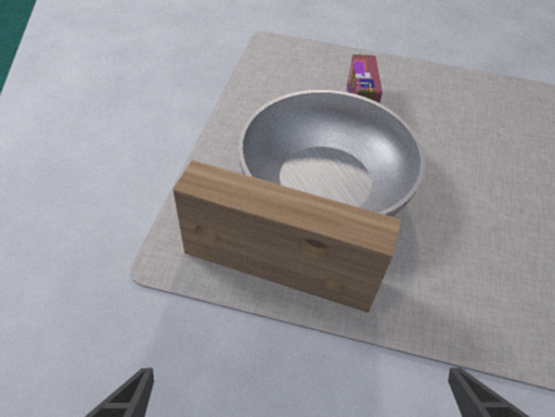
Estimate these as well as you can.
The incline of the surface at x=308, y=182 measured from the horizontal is 0°.
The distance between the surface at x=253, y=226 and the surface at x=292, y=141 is 146mm.
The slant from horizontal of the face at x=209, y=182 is 0°.
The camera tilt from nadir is 39°.
